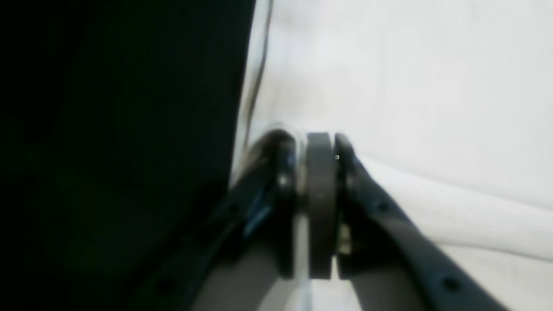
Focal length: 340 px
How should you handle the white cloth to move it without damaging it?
Pinch a fold of the cloth gently but firmly, then lift it slowly so it doesn't snag or slip.

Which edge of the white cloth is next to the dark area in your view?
The left edge of the white cloth is next to the dark area.

Please report the distance between the lens and the spot at pixel 469,98. Use centimetres.
18.9cm.

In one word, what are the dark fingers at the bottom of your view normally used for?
Gripping

Let me know the depth of the spot at 105,138. Use centimetres.
16.9cm.

